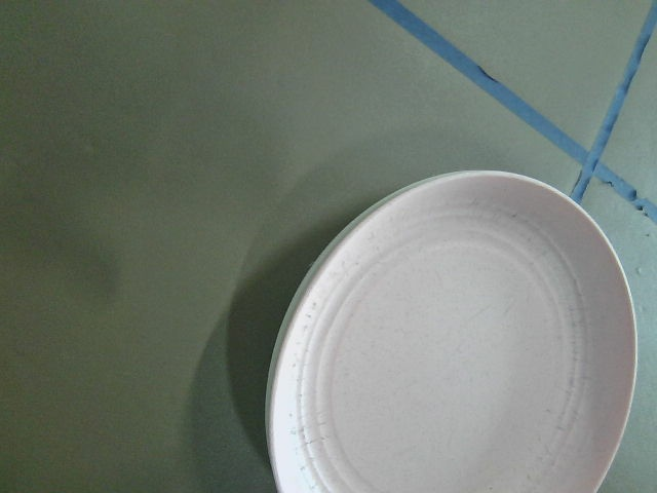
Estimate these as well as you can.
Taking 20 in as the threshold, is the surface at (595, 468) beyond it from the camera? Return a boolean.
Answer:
false
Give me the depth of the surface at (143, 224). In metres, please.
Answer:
about 0.216 m
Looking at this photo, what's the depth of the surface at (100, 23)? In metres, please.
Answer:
about 0.203 m
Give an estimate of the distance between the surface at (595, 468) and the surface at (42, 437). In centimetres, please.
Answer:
about 30.3 cm
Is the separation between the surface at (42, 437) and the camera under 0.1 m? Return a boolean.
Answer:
false
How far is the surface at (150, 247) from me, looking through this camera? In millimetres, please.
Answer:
about 218 mm
